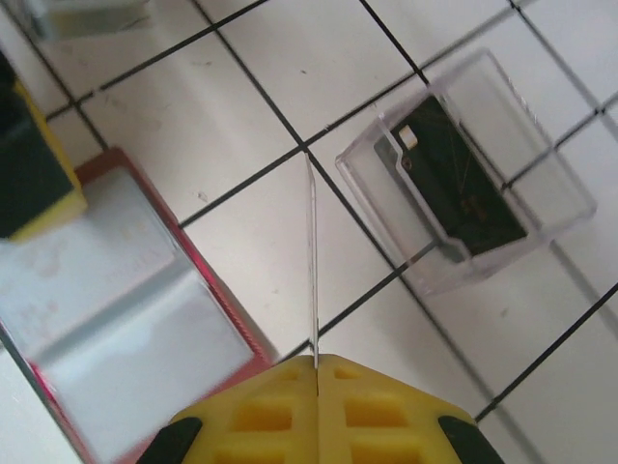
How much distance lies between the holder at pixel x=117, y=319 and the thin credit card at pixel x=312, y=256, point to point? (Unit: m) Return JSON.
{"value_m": 0.114}
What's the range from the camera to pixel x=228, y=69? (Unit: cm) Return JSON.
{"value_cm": 24.6}
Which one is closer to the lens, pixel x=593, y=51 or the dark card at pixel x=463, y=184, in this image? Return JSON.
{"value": "dark card at pixel x=463, y=184"}
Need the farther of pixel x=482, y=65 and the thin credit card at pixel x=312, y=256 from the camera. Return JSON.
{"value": "pixel x=482, y=65"}
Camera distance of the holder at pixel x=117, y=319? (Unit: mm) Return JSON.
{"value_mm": 206}
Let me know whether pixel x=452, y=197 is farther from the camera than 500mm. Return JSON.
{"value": false}
